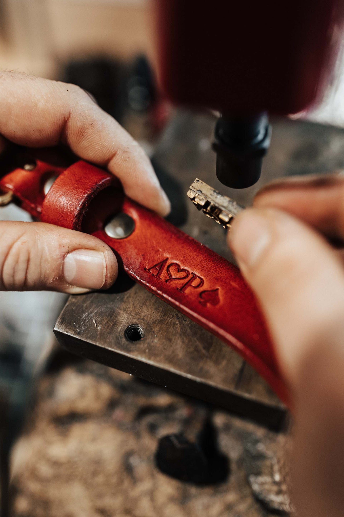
the leather belt loop near (73, 194) width across	14 millimeters
the metal stamping die near (213, 203) width (real)	8 millimeters
depth reading for the leather belt loop near (73, 194)	177 millimeters
